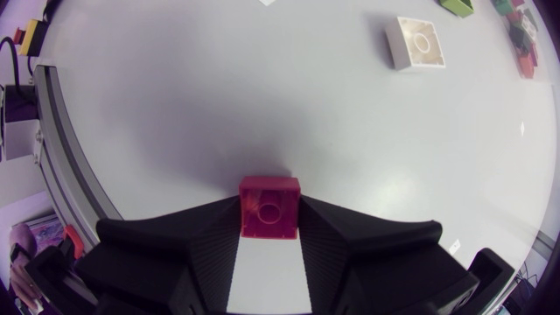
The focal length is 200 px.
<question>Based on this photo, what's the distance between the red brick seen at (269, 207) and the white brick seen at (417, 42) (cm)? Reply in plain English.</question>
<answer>Around 13.0 cm, point to point.</answer>
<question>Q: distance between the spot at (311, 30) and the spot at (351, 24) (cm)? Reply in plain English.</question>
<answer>It's about 2.8 cm.</answer>
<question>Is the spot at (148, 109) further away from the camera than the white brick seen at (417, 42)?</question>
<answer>yep</answer>
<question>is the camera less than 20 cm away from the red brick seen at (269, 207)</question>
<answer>yep</answer>
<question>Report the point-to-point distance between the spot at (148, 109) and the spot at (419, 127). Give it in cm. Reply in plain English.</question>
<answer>Estimated: 19.2 cm.</answer>
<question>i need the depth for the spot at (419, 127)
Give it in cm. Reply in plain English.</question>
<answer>10.9 cm, roughly.</answer>
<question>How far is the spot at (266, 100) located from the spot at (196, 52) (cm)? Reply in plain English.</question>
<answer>It's about 5.8 cm.</answer>
